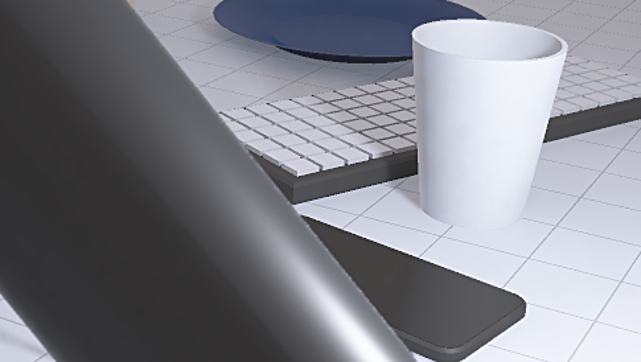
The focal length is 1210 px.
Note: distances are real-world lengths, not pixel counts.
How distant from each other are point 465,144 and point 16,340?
26.3 centimetres

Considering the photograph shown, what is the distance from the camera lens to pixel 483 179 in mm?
672

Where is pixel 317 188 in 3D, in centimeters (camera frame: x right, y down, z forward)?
(-0.2, 0.4, 71.0)

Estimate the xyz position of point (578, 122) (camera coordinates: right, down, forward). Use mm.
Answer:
(177, -41, 839)

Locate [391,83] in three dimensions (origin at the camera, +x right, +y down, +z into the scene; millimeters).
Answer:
(51, -70, 877)

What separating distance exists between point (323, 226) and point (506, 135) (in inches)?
4.38

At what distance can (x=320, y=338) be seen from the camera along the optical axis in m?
0.206

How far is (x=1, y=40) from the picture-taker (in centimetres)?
19.8

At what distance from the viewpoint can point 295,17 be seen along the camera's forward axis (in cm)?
108.7

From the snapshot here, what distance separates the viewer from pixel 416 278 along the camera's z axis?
60.8 cm

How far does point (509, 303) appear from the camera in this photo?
1.930 feet

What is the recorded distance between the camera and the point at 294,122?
789 millimetres

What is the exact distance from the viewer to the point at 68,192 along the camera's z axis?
0.650ft

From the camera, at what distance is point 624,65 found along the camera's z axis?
1014 mm
